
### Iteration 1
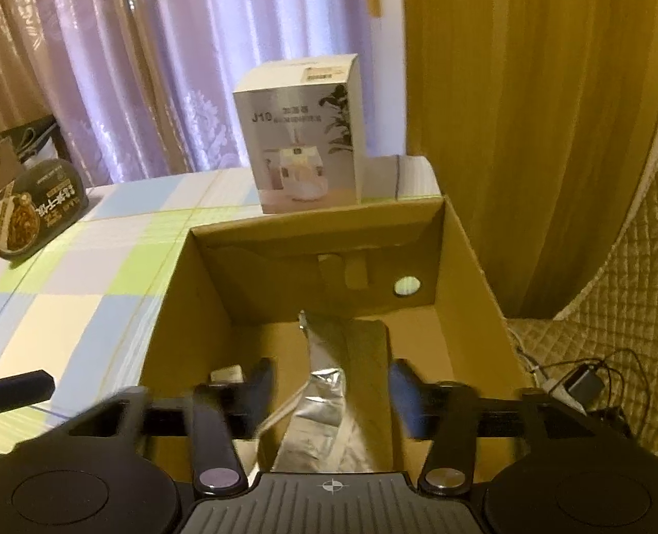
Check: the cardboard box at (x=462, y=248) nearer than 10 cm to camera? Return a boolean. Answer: False
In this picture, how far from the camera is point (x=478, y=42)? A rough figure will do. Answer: 46 cm
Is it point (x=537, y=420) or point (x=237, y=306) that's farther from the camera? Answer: Point (x=237, y=306)

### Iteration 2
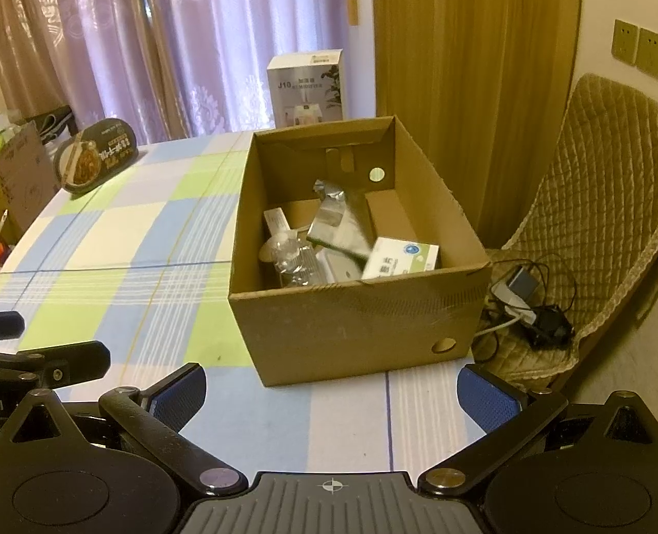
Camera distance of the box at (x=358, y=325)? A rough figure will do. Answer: 32 cm
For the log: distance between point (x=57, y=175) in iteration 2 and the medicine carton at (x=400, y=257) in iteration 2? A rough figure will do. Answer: 73 cm
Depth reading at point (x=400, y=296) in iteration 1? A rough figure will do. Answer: 37 cm
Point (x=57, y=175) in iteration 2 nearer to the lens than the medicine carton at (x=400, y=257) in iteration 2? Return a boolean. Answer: False
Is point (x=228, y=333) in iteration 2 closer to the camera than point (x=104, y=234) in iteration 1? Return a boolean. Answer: True
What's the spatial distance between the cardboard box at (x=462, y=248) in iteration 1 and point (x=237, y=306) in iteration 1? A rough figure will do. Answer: 21 cm
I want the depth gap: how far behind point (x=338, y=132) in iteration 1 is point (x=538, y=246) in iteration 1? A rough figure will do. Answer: 30 cm
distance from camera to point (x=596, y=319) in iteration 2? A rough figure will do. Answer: 62 cm
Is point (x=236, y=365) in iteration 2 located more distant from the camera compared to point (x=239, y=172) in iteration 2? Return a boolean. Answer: False
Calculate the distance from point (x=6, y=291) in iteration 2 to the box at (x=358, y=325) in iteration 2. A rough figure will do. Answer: 64 cm
